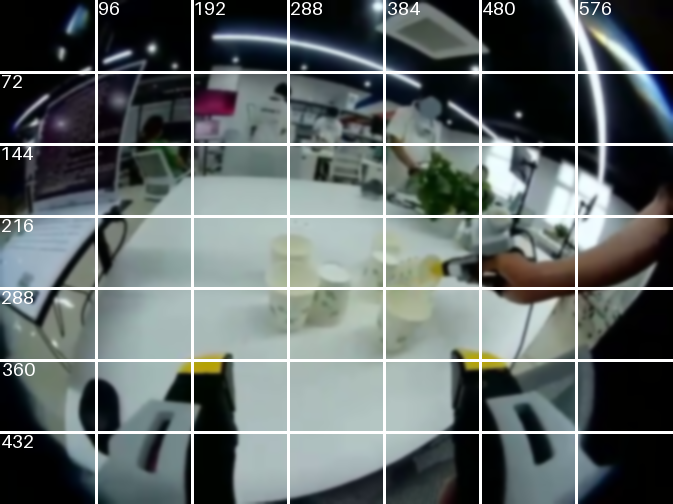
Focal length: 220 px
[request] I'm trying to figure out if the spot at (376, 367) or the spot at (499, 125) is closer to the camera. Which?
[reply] The spot at (376, 367)
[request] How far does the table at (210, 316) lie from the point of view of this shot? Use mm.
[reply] About 292 millimetres
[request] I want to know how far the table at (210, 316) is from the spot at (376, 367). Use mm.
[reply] About 260 millimetres
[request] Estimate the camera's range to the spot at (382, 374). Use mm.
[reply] About 277 millimetres
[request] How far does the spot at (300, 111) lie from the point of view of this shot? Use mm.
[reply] About 3971 millimetres
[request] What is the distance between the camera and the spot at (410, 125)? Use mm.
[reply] About 1458 millimetres
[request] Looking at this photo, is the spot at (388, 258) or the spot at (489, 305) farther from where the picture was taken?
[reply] The spot at (489, 305)
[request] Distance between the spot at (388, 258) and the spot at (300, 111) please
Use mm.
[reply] About 4760 millimetres
